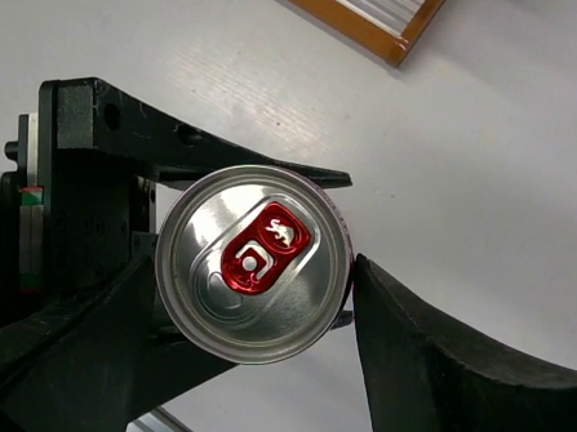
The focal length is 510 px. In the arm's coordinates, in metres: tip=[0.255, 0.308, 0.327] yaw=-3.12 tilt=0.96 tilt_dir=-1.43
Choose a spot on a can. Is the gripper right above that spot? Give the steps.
Can: pixel (253, 253)
Spot straight below the gripper: (249, 268)
Offset right in the picture: about 0.003 m
Offset up in the picture: about 0.004 m
Picture right, in the arm's axes = (cos(yaw), sin(yaw)) = (cos(-3.12), sin(-3.12)) = (-1.000, -0.022)
Picture up, in the arm's axes = (-sin(yaw), cos(yaw)) = (0.022, -1.000)
Move = offset right * picture right + offset up * picture up = 0.003 * (-1.000, -0.022) + 0.004 * (0.022, -1.000) = (-0.003, -0.004) m
New position = tip + move = (0.255, 0.308) + (-0.003, -0.004) = (0.252, 0.304) m
Length of the move = sqrt((-0.003)^2 + (-0.004)^2) = 0.005 m
Lined up (within 0.02 m)? 0.005 < 0.02, so yes
